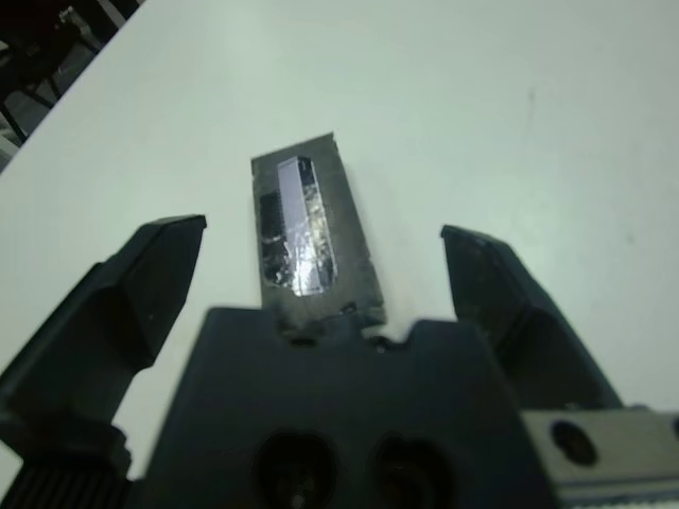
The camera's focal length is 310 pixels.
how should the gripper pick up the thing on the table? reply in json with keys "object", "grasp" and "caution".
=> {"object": "dark rectangular block with a shiny top", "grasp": "close the fingers on its two long sides", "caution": "grip gently and avoid scraping the shiny patch on top"}
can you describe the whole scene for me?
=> it's a close view down a black robot gripper towards a smooth white tabletop. a dark grey rectangular object with a shiny, reflective patch on top lies on the table between the open fingers. past the table's edge in the top left corner, there's a dim, blurry area with some dark furniture legs.
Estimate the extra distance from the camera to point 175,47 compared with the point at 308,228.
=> by 20.0 centimetres
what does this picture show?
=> a black gripper is open over a white table, with a dark rectangular block with a shiny strip on top sitting between its fingers.
